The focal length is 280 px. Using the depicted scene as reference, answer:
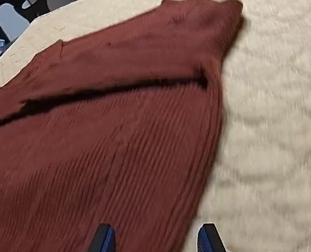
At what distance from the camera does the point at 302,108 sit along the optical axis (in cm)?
15.4

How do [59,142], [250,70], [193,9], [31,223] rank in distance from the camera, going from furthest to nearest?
[193,9]
[59,142]
[250,70]
[31,223]

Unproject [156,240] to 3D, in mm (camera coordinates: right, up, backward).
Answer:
(0, -56, -128)

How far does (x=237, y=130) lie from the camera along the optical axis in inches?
6.45

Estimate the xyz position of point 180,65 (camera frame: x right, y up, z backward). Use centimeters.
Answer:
(2.0, 4.8, -21.5)

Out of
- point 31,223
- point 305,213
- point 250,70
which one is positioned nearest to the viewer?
point 305,213

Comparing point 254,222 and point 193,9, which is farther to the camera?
point 193,9

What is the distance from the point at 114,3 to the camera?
0.488m

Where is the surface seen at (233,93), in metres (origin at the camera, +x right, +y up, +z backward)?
(0.054, 0.024, -0.188)

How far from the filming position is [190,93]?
0.193m

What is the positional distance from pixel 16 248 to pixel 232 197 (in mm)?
145

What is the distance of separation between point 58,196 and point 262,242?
13.0cm

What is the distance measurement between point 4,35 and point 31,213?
98.9 centimetres

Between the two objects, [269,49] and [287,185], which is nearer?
[287,185]

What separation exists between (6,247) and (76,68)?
203 millimetres

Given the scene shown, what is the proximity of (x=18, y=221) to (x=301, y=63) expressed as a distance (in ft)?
0.778

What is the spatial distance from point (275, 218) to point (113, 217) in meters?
0.087

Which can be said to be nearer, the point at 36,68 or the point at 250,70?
the point at 250,70

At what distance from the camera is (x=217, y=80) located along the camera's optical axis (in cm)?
18.7

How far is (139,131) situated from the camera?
0.183 meters

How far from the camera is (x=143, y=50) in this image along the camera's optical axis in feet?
0.854

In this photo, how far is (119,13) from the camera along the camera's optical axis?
42.6 centimetres

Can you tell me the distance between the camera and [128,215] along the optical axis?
0.144m
